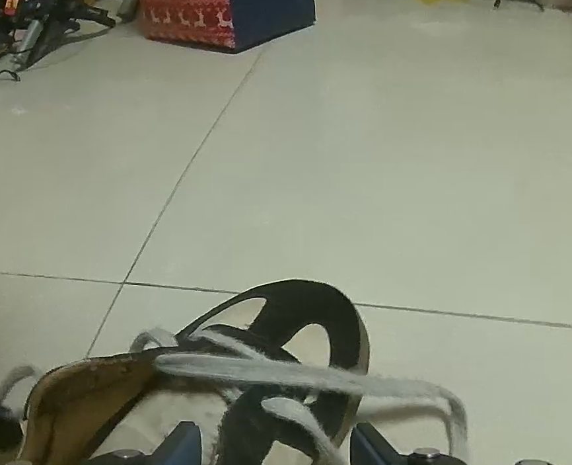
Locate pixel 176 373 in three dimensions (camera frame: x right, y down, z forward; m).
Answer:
(-0.039, 0.049, 0.164)

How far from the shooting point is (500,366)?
0.26 meters

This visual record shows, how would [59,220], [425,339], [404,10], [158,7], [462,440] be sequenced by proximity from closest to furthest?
[462,440] → [425,339] → [59,220] → [158,7] → [404,10]

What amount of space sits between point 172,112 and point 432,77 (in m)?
0.32

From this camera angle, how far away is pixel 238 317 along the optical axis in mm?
234

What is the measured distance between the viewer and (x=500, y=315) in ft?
0.95

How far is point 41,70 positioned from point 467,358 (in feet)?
2.66

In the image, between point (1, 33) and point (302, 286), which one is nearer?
point (302, 286)

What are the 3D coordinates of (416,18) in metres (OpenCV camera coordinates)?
(0.226, -0.382, 0.788)

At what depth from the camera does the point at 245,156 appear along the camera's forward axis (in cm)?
44.9

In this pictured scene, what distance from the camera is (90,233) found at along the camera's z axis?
383 millimetres

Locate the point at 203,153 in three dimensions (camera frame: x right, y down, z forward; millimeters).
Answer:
(-78, -76, 460)

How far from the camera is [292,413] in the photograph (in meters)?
0.17

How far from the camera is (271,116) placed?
19.91 inches

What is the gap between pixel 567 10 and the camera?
0.93 m

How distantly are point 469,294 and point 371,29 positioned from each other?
566 millimetres

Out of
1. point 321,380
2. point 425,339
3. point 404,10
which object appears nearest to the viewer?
point 321,380

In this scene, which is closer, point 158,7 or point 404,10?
point 158,7

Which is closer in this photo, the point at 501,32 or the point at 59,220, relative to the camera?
the point at 59,220

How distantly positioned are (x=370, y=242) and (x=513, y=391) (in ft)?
0.48

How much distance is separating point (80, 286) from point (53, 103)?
1.312 feet

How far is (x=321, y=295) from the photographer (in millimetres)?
255

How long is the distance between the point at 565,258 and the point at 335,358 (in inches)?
8.54
